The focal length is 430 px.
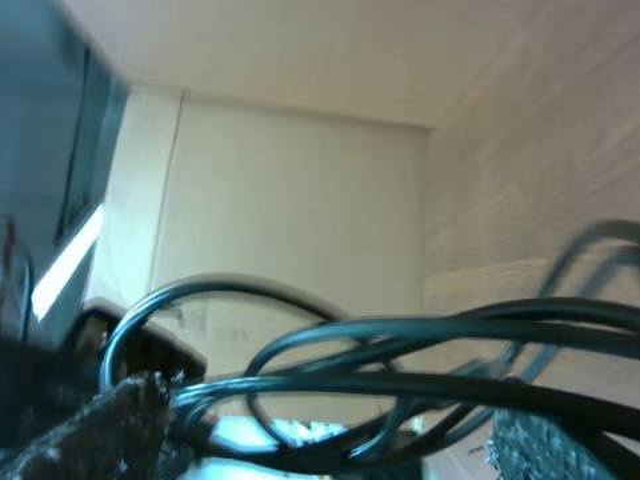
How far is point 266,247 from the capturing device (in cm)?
109.1

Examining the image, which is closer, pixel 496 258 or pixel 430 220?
pixel 496 258

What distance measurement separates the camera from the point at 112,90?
3.31 m

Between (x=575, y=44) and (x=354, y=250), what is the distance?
68.2cm

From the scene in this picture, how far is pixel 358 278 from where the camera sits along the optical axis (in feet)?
3.60

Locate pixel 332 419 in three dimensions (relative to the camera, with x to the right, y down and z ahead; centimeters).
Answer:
(3.0, 41.8, 101.0)

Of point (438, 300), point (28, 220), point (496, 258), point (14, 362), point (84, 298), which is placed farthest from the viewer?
point (28, 220)

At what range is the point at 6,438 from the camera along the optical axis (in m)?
0.18

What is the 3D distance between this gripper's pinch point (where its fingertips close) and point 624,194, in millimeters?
461

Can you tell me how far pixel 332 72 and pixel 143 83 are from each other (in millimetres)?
485

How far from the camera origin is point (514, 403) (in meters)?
0.08

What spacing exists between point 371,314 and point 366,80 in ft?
1.81

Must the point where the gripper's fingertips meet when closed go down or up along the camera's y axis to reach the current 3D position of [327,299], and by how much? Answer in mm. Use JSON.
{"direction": "down", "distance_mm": 114}

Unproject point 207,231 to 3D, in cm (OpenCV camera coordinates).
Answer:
(-27.7, -2.1, 108.2)

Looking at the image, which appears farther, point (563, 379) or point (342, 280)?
point (342, 280)

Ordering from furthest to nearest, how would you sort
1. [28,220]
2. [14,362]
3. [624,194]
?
[28,220] → [624,194] → [14,362]

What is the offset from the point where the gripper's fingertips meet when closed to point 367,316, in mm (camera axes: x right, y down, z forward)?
(116, 158, 991)

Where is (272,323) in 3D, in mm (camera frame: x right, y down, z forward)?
(-115, 204, 1067)

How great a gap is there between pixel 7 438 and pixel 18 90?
140.79 inches

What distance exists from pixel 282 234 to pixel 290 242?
29 mm

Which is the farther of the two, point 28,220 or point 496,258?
point 28,220

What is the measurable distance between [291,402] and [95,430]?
100.6 cm

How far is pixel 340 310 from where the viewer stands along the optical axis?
1.08m

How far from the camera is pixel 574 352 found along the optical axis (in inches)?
19.20

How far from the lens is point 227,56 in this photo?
877 millimetres

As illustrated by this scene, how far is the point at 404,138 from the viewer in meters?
1.15

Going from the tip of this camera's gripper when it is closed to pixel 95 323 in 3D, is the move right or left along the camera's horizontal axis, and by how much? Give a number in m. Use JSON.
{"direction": "left", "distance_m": 0.114}
